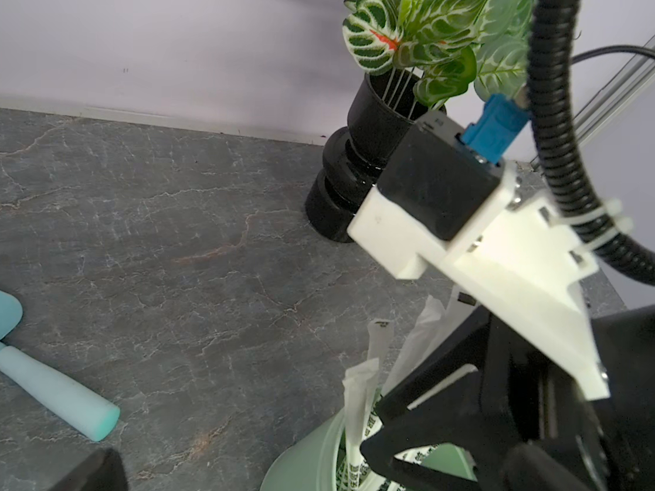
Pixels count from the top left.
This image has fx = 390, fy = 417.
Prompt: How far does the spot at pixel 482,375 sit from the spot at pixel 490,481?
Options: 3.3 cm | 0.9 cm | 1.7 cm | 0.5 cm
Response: 3.3 cm

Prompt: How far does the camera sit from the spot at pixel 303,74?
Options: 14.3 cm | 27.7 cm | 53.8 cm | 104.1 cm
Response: 53.8 cm

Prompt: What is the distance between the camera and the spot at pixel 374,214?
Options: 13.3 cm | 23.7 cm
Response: 13.3 cm

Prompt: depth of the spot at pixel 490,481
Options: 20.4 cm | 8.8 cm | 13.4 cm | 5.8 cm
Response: 13.4 cm

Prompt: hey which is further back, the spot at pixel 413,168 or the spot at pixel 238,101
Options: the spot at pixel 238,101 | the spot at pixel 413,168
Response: the spot at pixel 238,101

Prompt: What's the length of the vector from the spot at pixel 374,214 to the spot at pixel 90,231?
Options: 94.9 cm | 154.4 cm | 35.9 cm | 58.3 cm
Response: 35.9 cm

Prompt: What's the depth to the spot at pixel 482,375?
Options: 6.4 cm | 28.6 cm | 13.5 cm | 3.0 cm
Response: 13.5 cm

